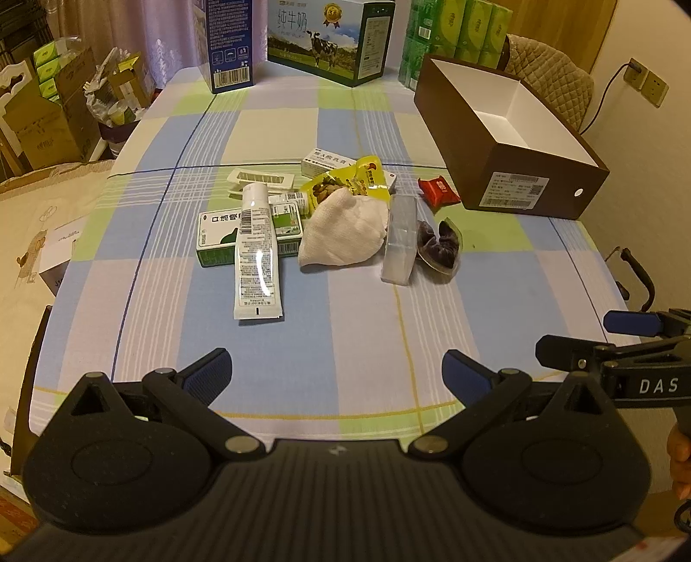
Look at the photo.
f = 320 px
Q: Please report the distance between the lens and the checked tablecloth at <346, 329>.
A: 30.9 centimeters.
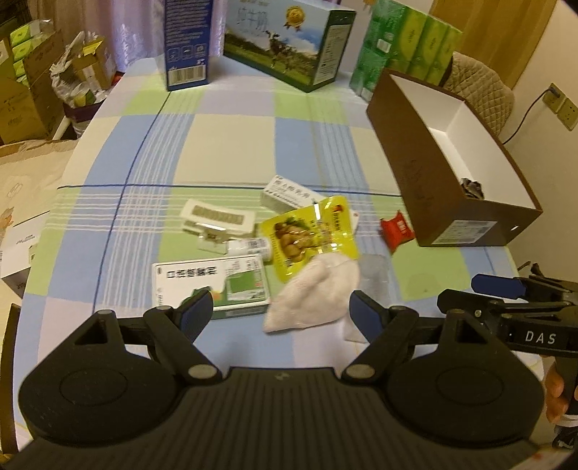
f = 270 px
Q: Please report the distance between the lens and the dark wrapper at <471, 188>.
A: 41.4 centimeters.
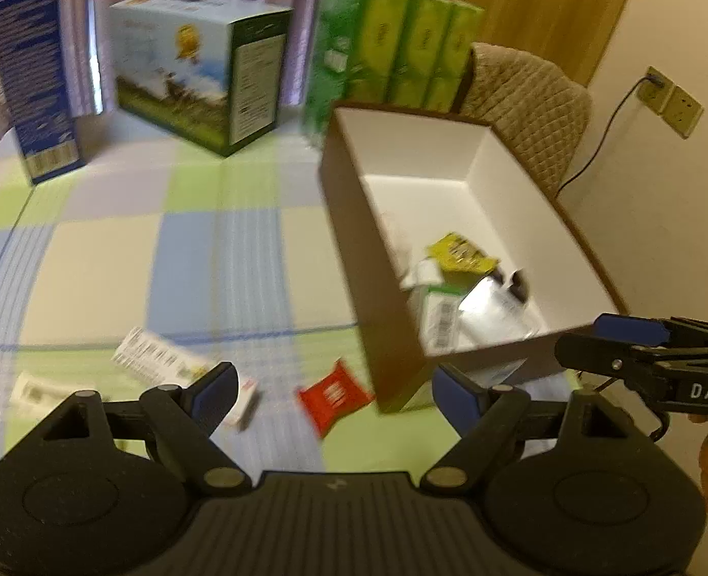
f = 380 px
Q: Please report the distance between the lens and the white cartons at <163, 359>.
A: 28.7 centimeters.
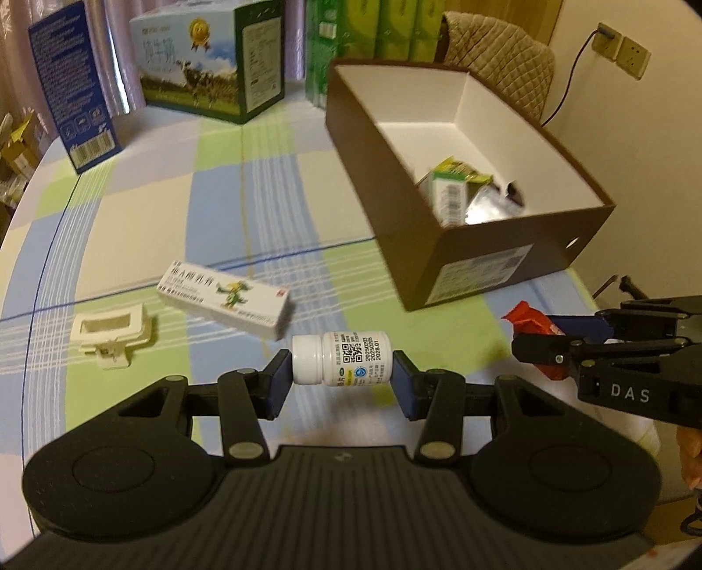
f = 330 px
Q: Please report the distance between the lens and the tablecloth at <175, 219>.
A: 35.2 centimeters.
